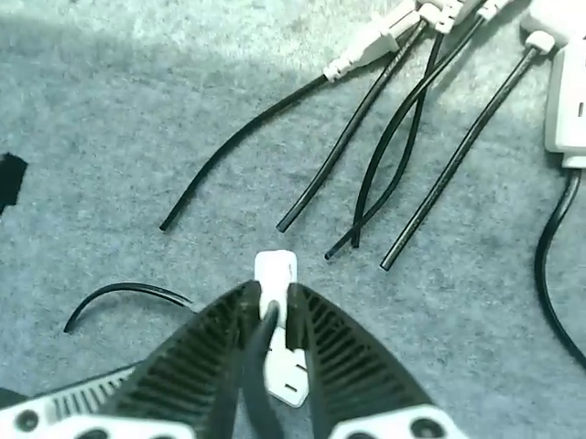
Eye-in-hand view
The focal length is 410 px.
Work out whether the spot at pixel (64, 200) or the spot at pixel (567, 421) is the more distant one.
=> the spot at pixel (64, 200)
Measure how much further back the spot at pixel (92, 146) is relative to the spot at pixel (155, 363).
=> about 159 mm
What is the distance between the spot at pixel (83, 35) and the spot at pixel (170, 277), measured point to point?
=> about 153 mm
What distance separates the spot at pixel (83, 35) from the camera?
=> about 245 mm
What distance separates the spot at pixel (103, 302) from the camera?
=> about 255 mm
